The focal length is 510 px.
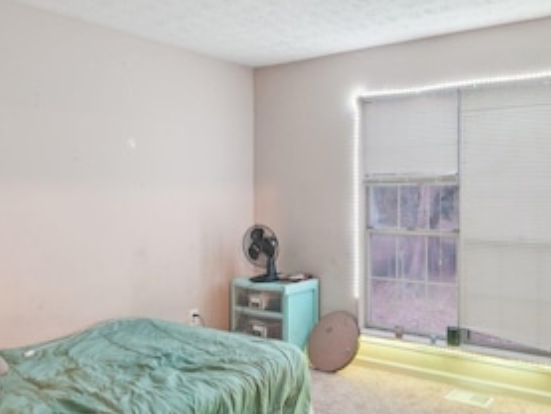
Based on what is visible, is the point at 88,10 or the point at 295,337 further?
the point at 295,337

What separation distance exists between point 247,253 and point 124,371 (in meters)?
1.63

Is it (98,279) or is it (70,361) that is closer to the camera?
(70,361)

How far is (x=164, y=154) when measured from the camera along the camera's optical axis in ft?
13.6

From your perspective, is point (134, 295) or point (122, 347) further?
point (134, 295)

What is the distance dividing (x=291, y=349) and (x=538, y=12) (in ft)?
8.60

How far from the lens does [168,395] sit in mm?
2577

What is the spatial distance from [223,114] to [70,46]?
134 centimetres

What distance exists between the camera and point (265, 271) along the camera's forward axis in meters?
4.47

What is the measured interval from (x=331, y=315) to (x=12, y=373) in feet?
7.23

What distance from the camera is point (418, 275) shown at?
12.8 ft

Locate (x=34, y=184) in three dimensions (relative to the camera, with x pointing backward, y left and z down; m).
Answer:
(-3.52, 1.46, -0.15)

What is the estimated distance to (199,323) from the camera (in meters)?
4.37

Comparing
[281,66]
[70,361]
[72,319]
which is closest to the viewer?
[70,361]

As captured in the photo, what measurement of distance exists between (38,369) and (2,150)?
131cm

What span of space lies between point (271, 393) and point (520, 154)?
7.20 feet

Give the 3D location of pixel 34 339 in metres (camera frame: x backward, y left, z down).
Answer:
(-3.51, 1.44, 0.81)

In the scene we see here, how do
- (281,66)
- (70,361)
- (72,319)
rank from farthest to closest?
1. (281,66)
2. (72,319)
3. (70,361)

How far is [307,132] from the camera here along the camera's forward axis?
4447mm

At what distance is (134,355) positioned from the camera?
10.4ft

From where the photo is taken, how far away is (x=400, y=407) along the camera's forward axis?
3.30 meters

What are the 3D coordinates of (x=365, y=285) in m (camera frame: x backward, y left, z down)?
(-4.20, -0.76, 0.64)

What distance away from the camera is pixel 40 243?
11.6ft
